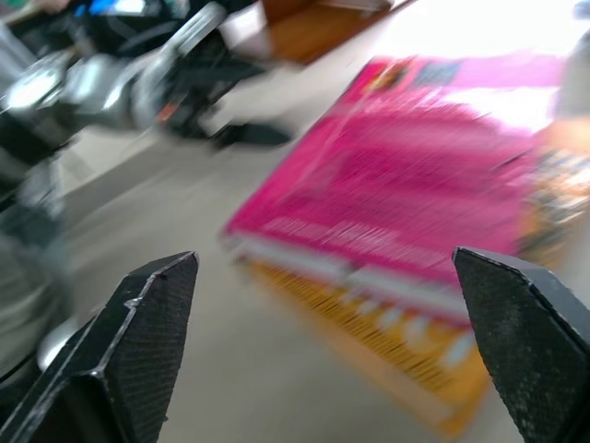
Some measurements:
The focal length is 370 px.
**Question:** the pink book at x=415, y=184 further than 38 cm from cam
Answer yes or no.
**Answer:** no

**Question:** How far from the camera would you say the surface at x=525, y=348 is? Give it in cm.
**Answer:** That's 7.0 cm.

**Question:** Depth to the surface at x=247, y=291, please. Give it in cm.
**Answer:** It's about 24.7 cm away.

